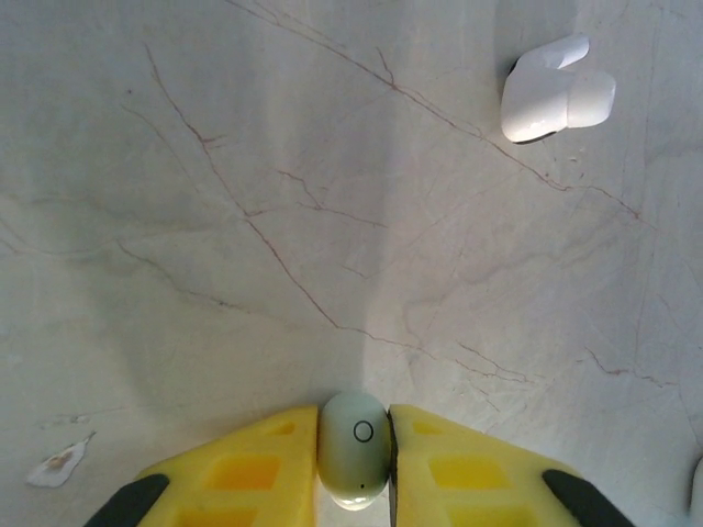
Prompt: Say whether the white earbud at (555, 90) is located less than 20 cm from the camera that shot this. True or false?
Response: true

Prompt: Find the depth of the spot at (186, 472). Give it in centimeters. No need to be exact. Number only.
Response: 6

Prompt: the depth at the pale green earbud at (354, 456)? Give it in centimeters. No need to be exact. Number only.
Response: 8

